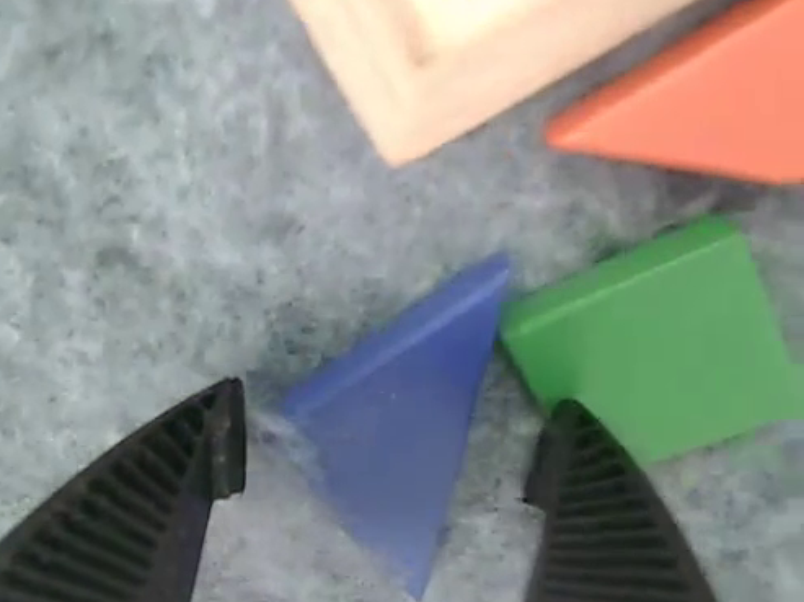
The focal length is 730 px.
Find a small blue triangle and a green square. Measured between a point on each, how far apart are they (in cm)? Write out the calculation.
Small blue triangle: at (385, 415), depth ~ 11.6 cm
Green square: at (664, 336), depth ~ 10.6 cm
Difference in the image plane ~ 4.1 cm
Depth difference = 11.6 - 10.6 = 1.0 cm
Total distance = sqrt(difference in the image plane**2 + depth difference**2) = sqrt(4.1**2 + 1.0**2) = 4.2 cm
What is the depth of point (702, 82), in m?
0.091
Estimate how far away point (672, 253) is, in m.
0.103
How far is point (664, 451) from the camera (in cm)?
11.5
